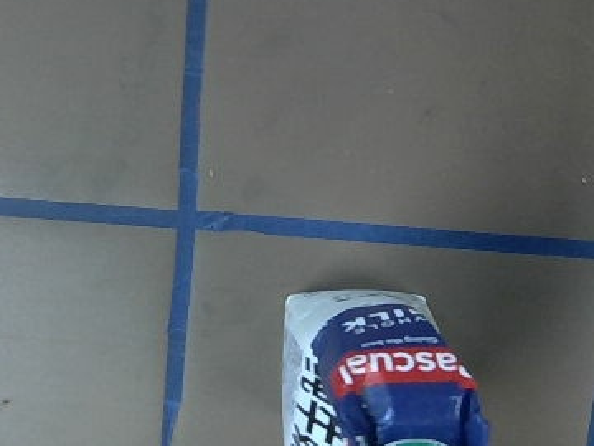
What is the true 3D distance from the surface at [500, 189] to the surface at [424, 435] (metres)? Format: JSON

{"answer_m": 0.200}

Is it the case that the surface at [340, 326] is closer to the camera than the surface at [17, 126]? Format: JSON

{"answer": true}

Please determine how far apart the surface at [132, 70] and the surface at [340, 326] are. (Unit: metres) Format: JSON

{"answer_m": 0.190}

